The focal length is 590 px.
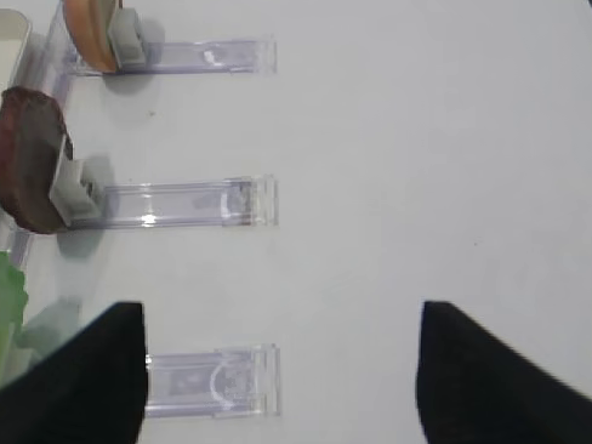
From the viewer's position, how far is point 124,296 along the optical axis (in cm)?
36.8

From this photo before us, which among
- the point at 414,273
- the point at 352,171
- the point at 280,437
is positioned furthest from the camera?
the point at 352,171

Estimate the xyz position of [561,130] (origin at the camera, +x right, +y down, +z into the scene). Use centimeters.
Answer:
(19.5, -6.7, 44.2)

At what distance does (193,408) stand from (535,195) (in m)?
0.26

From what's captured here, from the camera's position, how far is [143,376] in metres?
0.12

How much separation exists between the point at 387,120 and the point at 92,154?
22.1cm

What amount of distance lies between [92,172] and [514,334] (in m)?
0.30

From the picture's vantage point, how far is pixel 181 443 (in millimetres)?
319

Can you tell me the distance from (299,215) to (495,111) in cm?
17.7

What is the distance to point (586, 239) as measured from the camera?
15.34 inches

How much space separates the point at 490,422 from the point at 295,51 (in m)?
0.44

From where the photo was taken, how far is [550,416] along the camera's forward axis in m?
0.08

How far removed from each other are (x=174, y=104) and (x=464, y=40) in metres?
0.25

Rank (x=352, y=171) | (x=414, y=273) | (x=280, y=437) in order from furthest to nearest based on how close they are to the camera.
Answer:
(x=352, y=171)
(x=414, y=273)
(x=280, y=437)

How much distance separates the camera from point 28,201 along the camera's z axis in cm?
33.8

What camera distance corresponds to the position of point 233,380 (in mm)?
338

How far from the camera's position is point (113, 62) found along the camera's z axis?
45.4cm

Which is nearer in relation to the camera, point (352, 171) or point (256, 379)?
point (256, 379)

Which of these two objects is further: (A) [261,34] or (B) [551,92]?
(A) [261,34]

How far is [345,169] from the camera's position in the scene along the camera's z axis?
0.42 m

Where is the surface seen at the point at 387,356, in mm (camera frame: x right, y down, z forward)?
(53, 78, 346)

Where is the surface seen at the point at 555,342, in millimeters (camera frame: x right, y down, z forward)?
(150, 70, 350)
